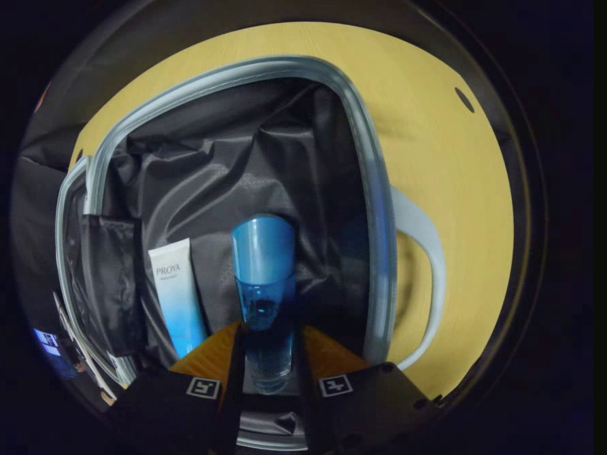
**Question:** Tell me the distance from the viewpoint to point column 358, row 82. Reply in plain English.
**Answer:** Relative to the camera, point column 358, row 82 sits at a depth of 8.9 in.

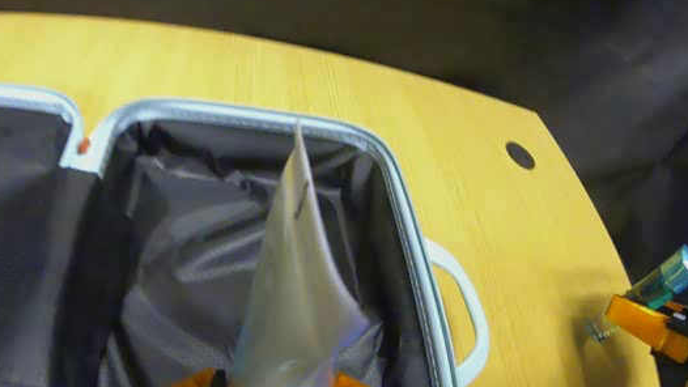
**Question:** Tell me the distance from the viewpoint to point column 542, row 66. Reply in plain English.
**Answer:** Relative to the camera, point column 542, row 66 sits at a depth of 22.8 in.

